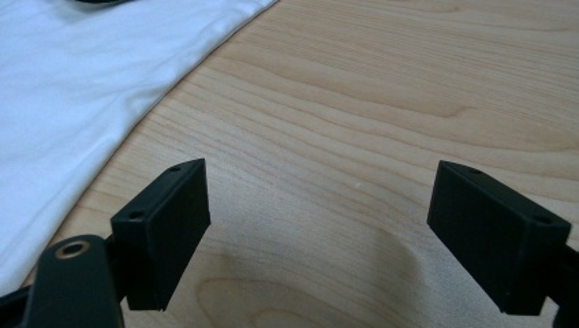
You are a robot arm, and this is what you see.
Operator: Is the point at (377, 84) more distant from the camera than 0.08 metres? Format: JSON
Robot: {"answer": true}
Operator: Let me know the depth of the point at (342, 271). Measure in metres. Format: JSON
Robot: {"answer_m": 0.105}
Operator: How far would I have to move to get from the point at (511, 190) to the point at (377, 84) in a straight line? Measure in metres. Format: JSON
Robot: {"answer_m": 0.101}
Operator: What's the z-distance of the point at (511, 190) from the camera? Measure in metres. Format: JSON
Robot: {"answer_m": 0.072}
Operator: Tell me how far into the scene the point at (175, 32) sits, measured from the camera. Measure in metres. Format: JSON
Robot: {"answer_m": 0.186}
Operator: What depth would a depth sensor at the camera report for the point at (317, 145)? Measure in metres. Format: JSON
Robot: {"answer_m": 0.137}
